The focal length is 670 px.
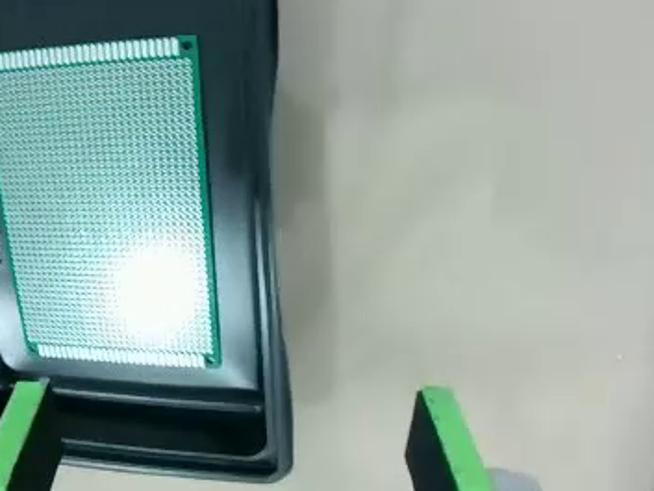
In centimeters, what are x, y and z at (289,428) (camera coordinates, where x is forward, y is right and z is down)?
(21.5, -1.1, 6.1)

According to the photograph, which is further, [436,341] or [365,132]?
[436,341]

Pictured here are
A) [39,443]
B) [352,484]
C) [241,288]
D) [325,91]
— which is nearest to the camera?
[39,443]

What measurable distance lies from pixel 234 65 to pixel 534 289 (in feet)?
0.412

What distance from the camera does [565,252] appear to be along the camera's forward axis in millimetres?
217

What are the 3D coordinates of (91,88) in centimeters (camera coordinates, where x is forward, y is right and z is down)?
(20.4, -7.7, -5.2)

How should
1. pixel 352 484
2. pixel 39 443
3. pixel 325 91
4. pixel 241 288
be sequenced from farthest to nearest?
pixel 352 484
pixel 241 288
pixel 325 91
pixel 39 443

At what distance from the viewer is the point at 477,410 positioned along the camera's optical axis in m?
0.242

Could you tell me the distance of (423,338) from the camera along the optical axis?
23.2cm

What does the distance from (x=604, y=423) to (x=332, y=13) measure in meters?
0.184

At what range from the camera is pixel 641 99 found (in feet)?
0.643

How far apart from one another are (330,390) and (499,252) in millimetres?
79

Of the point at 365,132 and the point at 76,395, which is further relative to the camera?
the point at 76,395

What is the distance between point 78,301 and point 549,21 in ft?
0.627

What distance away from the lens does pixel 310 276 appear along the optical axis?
0.226m

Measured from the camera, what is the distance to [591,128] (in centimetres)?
20.1

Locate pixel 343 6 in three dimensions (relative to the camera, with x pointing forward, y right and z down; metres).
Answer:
(0.192, 0.006, -0.072)

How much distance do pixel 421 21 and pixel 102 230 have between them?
12.9 centimetres

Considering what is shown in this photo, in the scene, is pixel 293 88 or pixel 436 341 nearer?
pixel 293 88

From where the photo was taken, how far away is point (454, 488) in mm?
108

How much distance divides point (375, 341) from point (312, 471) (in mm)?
66

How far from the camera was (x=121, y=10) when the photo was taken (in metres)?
0.195

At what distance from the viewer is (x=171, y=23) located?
19.5 cm
